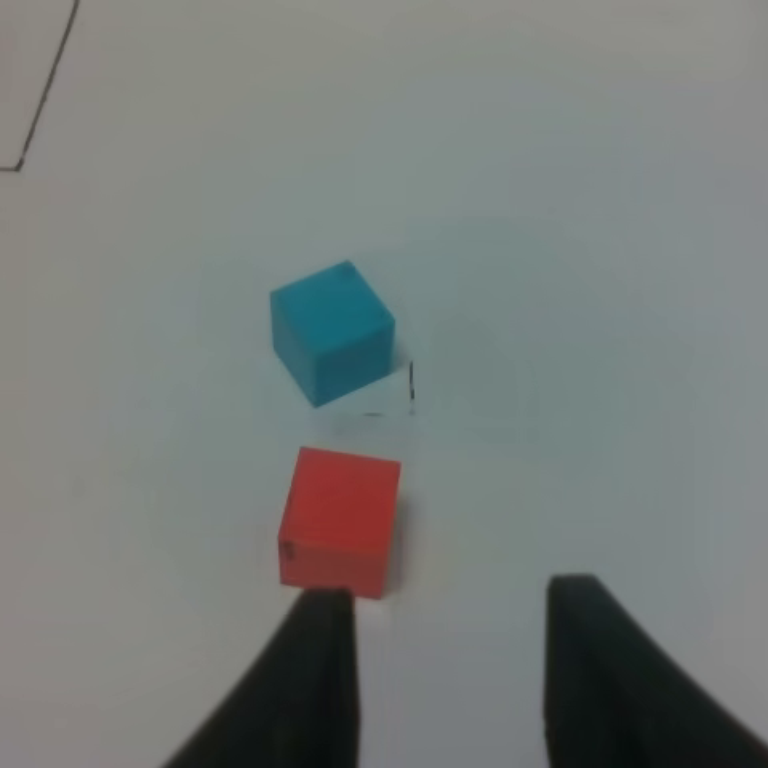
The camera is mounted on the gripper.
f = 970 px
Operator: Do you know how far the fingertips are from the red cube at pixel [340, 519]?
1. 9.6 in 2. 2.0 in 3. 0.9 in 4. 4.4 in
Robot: 1
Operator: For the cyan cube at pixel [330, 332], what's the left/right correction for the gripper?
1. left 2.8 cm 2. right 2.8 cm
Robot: 1
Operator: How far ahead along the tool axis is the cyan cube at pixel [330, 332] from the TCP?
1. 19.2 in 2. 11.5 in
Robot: 2
